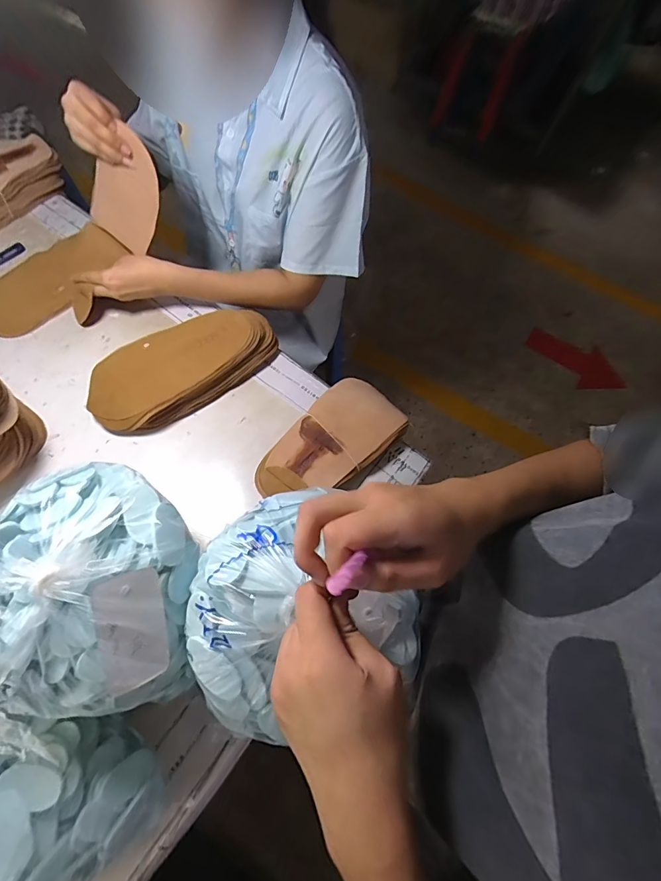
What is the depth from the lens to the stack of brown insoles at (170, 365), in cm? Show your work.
Opposite edges: (90, 413), (268, 324)
True span across the view: about 30.4 cm
Apparent span = sqrt((268 - 90)^2 + (413 - 324)^2) = 199 px
Focal length: about 410 px
Depth = focal length * true span / apparent span = 410 * 30.4 / 199 = 62.6 cm
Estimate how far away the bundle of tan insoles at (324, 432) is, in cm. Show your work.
Opposite edges: (370, 385), (263, 498)
True span across the view: about 22.5 cm
Apparent span = sqrt((370 - 263)^2 + (498 - 385)^2) = 156 px
Depth = focal length * true span / apparent span = 410 * 22.5 / 156 = 59.1 cm
